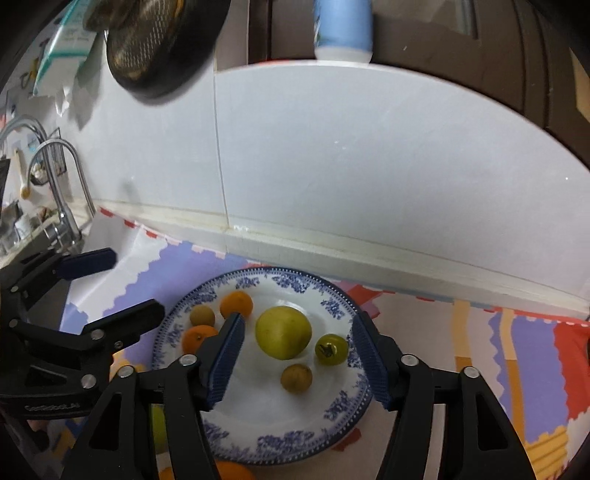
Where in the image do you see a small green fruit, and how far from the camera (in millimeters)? column 332, row 349, 181 mm
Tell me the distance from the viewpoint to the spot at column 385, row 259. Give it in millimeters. ~248 mm
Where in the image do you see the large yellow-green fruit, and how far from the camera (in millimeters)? column 283, row 332, 177 mm
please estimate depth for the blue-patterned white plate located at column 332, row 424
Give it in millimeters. ~139 mm
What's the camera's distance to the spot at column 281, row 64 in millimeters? ~161 mm
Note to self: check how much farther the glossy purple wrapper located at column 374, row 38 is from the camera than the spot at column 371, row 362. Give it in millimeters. I don't see the glossy purple wrapper anywhere in the frame.
